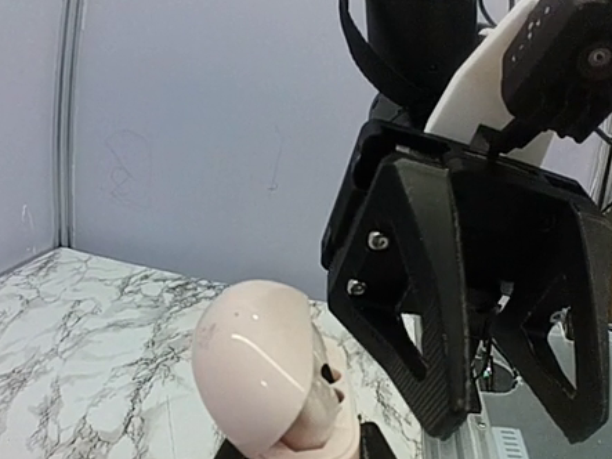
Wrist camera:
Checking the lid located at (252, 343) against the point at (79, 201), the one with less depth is the lid located at (252, 343).
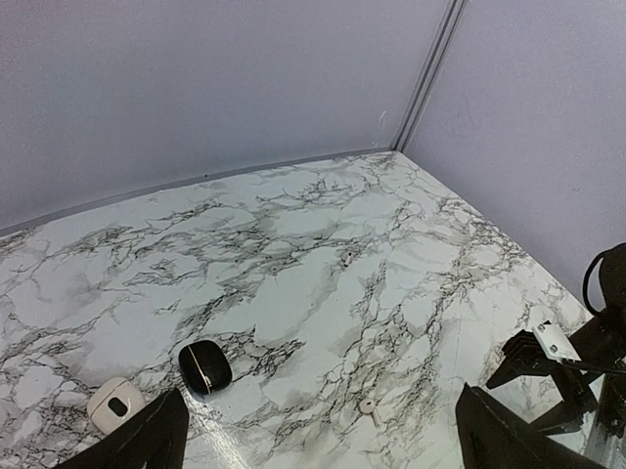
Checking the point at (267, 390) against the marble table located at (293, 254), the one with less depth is the point at (267, 390).
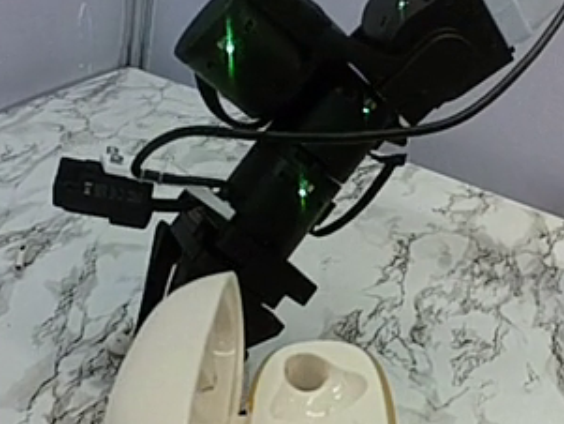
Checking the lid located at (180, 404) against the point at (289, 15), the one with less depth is the lid located at (180, 404).
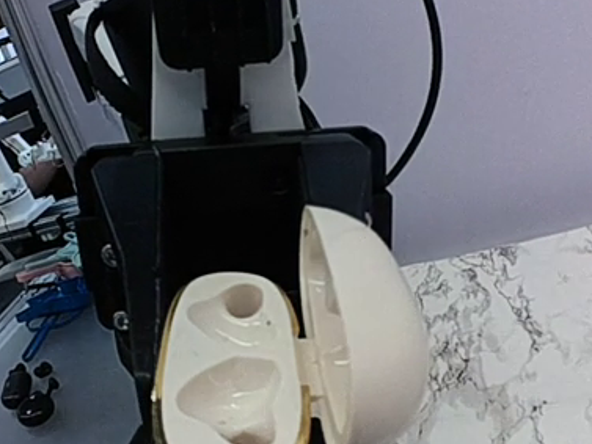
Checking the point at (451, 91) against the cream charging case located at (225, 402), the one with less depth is the cream charging case located at (225, 402).
